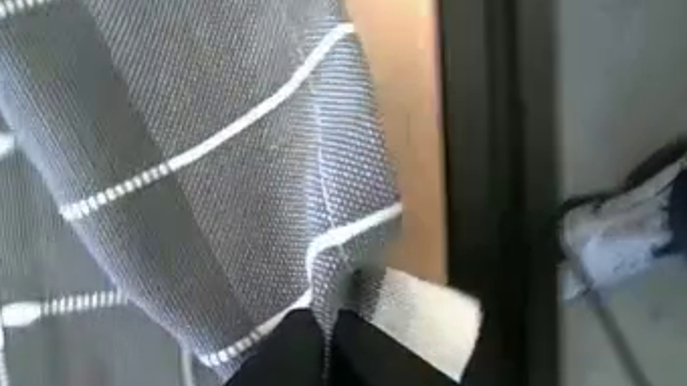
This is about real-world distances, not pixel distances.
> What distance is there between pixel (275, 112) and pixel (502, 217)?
4.9 centimetres
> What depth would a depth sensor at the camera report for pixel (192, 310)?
11.0 centimetres
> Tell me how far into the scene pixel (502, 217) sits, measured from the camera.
13.1 centimetres
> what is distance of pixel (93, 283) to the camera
13.0 centimetres
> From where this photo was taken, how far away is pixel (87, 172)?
10.4 centimetres
